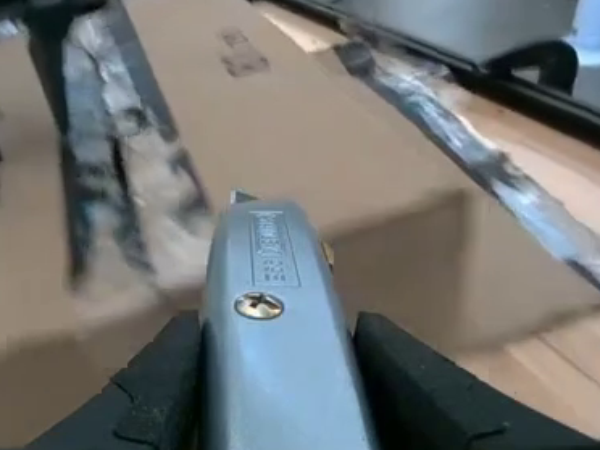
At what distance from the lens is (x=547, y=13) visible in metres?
2.800

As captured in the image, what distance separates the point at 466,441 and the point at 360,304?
0.554ft

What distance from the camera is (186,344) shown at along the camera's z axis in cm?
8.5

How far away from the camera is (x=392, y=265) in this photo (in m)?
0.225

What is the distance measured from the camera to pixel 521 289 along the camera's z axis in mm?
321

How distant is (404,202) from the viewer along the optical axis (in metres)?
0.212

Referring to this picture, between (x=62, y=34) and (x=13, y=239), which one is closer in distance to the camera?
(x=13, y=239)

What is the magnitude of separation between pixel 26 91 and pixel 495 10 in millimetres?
3004

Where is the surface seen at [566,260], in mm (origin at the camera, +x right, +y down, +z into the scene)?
(158, 22, 337)

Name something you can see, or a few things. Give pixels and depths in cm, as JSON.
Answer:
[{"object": "silver utility knife", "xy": [270, 365], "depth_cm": 8.1}]

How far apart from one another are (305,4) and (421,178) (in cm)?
53.1

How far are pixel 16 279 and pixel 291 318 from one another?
0.161 meters

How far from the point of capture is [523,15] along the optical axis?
2.816 m

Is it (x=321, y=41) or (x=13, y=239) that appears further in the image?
(x=321, y=41)

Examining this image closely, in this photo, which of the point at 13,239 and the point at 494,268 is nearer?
the point at 13,239

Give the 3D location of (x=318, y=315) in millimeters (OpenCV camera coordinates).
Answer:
(3, 16, 91)

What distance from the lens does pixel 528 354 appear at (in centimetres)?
28.7

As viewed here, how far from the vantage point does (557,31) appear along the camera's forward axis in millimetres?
2647
